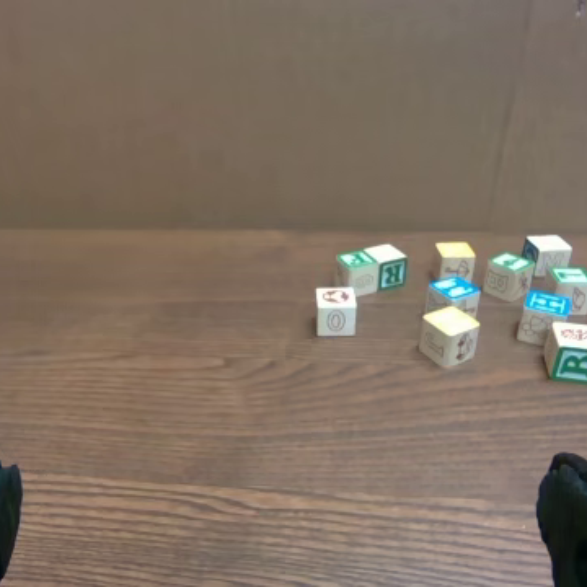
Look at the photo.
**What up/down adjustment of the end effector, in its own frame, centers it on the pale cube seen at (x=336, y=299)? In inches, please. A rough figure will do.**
down 5 inches

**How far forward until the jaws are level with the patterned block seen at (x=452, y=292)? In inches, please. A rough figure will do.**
12 inches

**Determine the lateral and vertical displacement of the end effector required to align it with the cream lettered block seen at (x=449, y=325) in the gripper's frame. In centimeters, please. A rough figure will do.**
right 14 centimeters, then down 12 centimeters

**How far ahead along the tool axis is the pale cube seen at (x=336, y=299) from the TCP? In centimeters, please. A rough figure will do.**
31 centimeters

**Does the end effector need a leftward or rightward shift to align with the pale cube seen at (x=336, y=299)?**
right

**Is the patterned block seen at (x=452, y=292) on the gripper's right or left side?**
right

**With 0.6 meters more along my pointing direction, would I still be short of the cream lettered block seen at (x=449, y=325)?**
no

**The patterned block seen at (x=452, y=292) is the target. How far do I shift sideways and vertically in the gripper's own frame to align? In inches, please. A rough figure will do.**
right 6 inches, then down 4 inches

